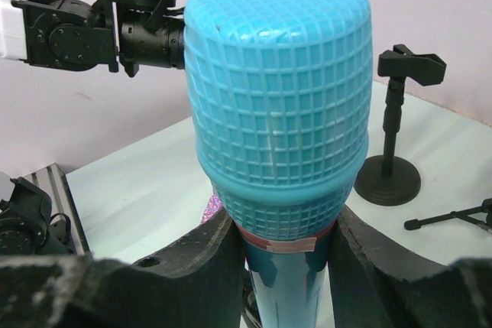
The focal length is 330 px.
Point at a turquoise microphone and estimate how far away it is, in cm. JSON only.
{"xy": [278, 108], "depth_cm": 6.0}
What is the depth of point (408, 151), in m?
0.61
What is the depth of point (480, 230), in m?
0.46
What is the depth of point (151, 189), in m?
0.62
